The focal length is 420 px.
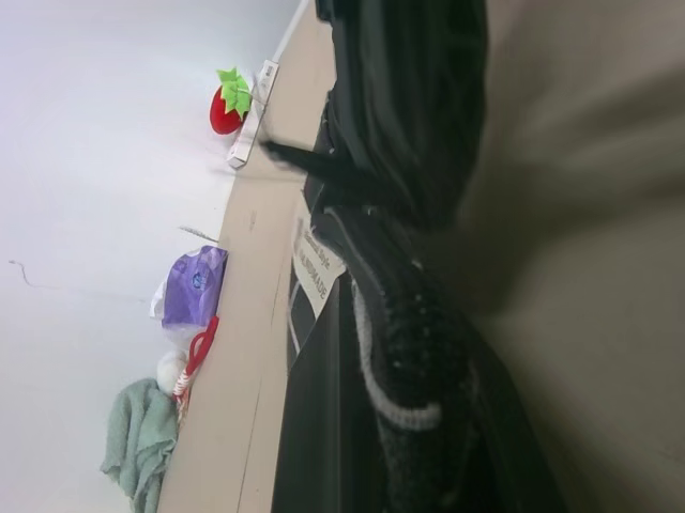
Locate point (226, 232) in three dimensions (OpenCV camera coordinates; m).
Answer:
(-0.184, -0.043, 0.676)

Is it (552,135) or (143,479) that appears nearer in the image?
(552,135)

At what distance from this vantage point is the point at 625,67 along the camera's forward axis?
10.9 cm

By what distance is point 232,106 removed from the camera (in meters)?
0.70

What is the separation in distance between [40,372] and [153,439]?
0.19 meters

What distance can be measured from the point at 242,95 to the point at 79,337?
0.45m

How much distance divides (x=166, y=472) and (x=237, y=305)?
25.2 cm

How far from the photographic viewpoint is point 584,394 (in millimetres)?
92

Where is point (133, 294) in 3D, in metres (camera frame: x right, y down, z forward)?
(-0.318, 0.055, 0.641)

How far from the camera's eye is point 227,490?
293 mm

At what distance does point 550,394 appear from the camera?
0.326ft

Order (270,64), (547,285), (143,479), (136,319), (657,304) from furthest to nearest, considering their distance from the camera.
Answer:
(270,64)
(136,319)
(143,479)
(547,285)
(657,304)

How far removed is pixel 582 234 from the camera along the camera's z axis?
10.6 centimetres

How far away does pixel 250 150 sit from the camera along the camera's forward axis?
720 millimetres

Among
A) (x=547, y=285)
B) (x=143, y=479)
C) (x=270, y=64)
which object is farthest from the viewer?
(x=270, y=64)

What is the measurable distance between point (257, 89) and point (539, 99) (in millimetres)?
679

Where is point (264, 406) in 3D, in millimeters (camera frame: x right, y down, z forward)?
(-50, 98, 278)

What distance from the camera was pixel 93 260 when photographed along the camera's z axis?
633 mm

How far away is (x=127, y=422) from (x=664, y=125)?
0.61 m

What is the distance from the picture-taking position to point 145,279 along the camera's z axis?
2.153ft

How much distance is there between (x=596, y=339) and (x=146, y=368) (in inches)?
25.06

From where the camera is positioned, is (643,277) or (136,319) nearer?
(643,277)
